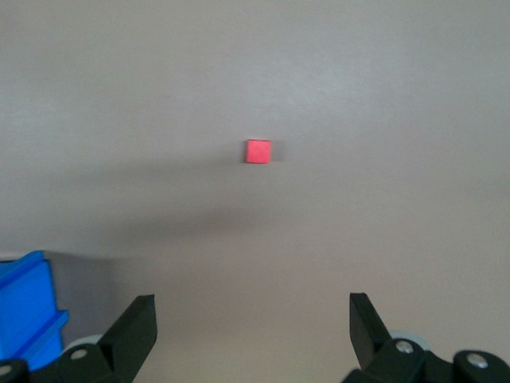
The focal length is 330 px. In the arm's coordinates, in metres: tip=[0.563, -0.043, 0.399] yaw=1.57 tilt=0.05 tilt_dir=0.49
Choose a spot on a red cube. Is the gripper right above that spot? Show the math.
Red cube: pixel (258, 148)
Where the gripper would land: (259, 176)
Error right in the image: about -0.001 m
Error up in the image: about 0.048 m
Image right, in the arm's axes = (cos(yaw), sin(yaw)) = (cos(1.57), sin(1.57)) = (0.001, 1.000)
Image up, in the arm's axes = (-sin(yaw), cos(yaw)) = (-1.000, 0.001)
Move = error right * image right + error up * image up = -0.001 * (0.001, 1.000) + 0.048 * (-1.000, 0.001) = (-0.048, -0.001) m
Goal = tip + move = (0.563, -0.043) + (-0.048, -0.001) = (0.515, -0.044) m
Distance to move = sqrt((-0.048)^2 + (-0.001)^2) = 0.048 m
Lined up (within 0.02 m)? 0.048 >= 0.02, so no
